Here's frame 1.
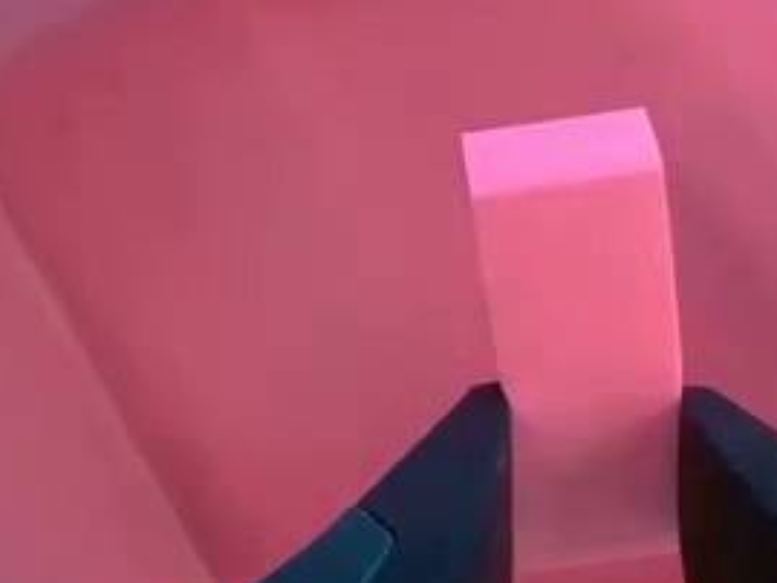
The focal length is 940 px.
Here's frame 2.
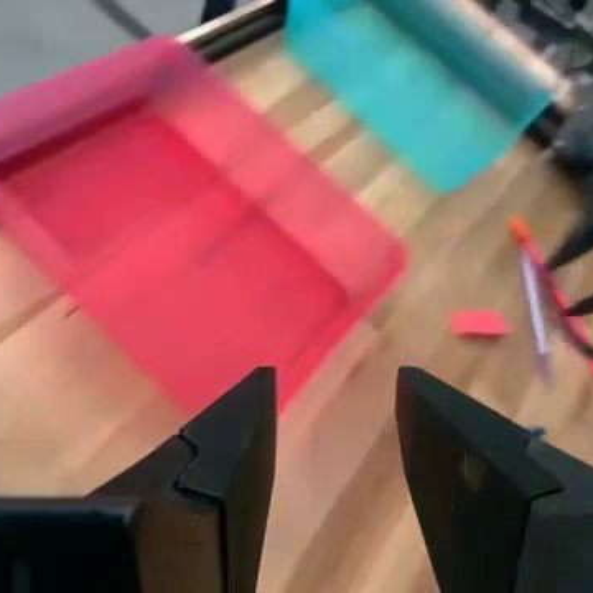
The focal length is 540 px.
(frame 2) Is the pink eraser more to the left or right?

right

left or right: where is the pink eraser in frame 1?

right

